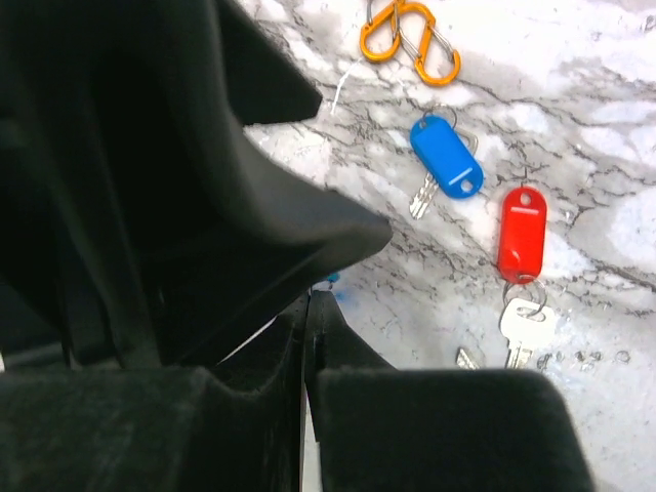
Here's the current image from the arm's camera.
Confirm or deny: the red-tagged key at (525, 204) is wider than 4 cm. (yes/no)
No.
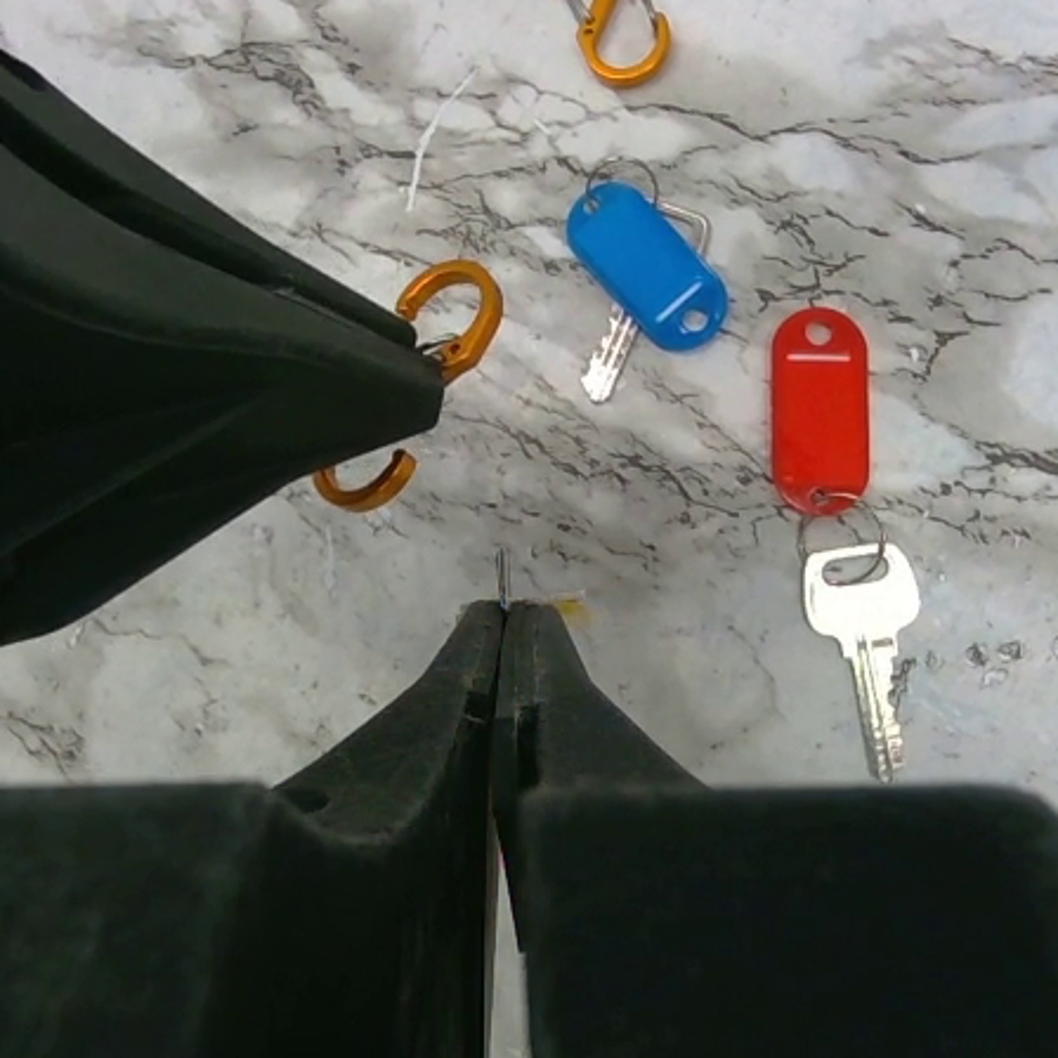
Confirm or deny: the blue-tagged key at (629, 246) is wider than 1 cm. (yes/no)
Yes.
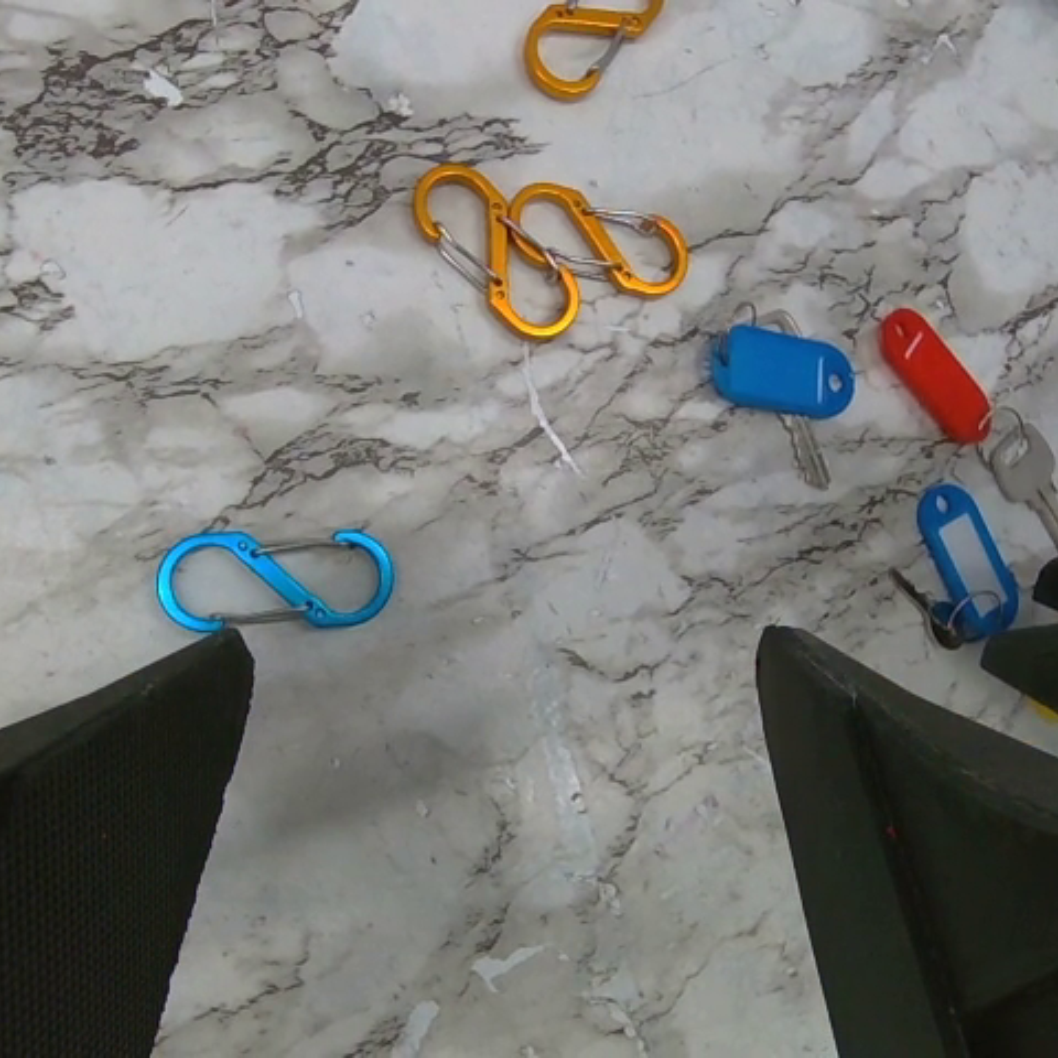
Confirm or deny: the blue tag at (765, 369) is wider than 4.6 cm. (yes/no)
No.
